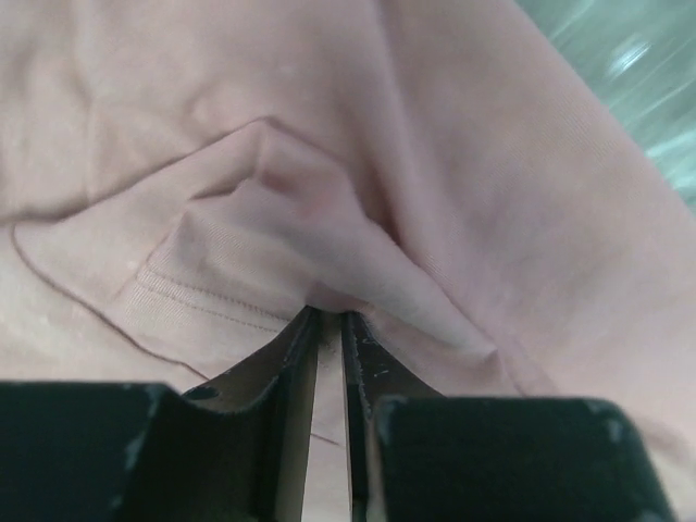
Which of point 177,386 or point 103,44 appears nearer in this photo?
point 103,44

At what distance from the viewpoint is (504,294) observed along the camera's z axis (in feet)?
0.465

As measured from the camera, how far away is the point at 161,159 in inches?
4.56

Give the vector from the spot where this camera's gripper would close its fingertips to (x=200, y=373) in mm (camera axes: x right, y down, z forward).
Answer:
(-46, 21, 0)

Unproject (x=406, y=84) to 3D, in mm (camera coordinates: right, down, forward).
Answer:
(15, -46, 109)

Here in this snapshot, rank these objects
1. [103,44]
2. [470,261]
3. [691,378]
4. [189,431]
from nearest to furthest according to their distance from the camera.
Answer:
[189,431] → [103,44] → [470,261] → [691,378]

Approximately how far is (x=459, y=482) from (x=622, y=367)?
0.162 m

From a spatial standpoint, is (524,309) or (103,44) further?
(524,309)

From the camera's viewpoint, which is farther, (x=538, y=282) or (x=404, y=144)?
(x=538, y=282)

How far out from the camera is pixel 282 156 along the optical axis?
0.373ft

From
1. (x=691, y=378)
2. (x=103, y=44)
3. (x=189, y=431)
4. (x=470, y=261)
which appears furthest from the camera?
(x=691, y=378)

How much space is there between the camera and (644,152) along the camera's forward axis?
4.85 inches

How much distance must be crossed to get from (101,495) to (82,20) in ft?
0.360

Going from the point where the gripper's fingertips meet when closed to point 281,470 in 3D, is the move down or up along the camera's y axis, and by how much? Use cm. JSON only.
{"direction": "down", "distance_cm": 2.0}

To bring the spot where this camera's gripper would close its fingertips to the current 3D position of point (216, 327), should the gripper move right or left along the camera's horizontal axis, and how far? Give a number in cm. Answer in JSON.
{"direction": "left", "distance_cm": 3.5}

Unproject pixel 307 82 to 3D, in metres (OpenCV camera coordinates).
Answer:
(-0.010, -0.046, 0.108)

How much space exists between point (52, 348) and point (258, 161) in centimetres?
10.1

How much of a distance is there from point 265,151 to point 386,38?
41 millimetres

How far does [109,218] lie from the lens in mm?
123

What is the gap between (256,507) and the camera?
0.070 m

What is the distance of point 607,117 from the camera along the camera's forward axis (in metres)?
0.115

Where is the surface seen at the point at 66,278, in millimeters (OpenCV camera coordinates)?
(-88, 5, 133)

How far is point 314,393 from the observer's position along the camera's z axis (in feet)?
0.475

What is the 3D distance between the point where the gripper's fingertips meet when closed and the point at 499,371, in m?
0.063

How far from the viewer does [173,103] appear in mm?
109

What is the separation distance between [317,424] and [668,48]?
0.160m

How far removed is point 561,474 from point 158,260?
0.400 feet
